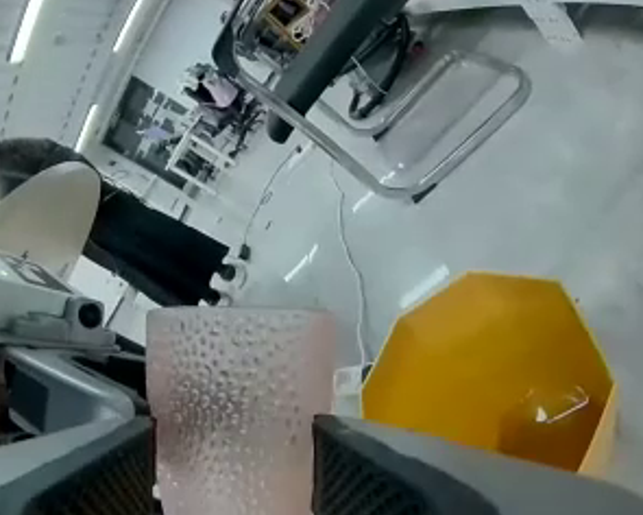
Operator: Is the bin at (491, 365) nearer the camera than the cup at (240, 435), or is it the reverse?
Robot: the cup
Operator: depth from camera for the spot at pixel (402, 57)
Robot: 1.312 metres
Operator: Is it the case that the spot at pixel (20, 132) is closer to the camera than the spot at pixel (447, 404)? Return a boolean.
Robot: false
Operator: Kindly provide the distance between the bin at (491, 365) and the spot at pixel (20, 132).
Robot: 5.666 metres
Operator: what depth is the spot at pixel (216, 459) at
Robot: 0.088 metres
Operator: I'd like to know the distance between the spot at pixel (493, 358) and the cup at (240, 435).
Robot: 0.383 metres
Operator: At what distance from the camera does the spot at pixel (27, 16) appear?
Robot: 1.802 metres
